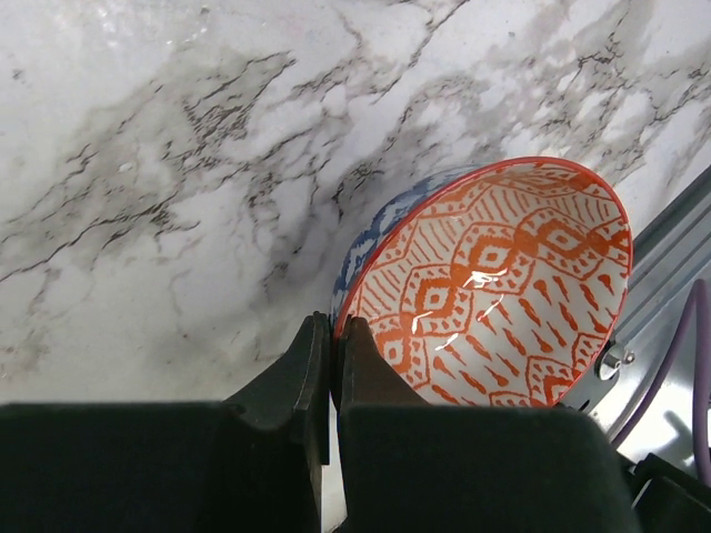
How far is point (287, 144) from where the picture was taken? 15.1 centimetres
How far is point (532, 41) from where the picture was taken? 19.3 centimetres
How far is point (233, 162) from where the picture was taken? 14.4 centimetres
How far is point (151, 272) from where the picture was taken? 14.2 centimetres
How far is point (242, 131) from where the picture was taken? 14.2 centimetres
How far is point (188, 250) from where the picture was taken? 14.5 centimetres
